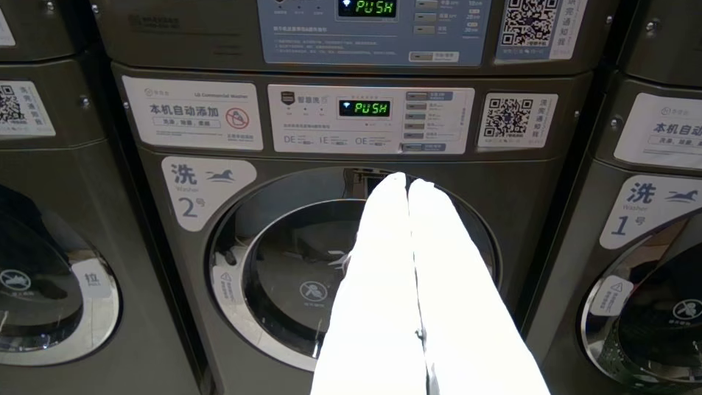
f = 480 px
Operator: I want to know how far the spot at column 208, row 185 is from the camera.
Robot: 774 mm.
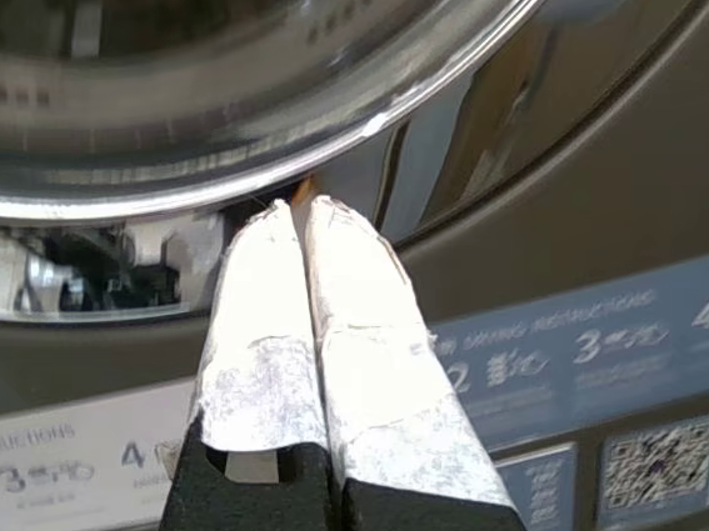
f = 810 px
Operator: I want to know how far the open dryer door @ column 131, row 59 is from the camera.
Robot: 309 mm.
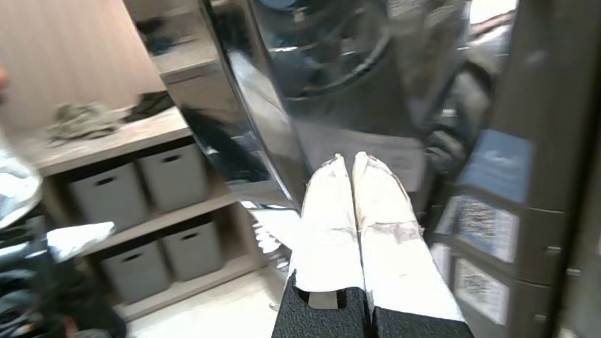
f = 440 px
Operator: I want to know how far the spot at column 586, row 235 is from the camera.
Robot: 525 mm.
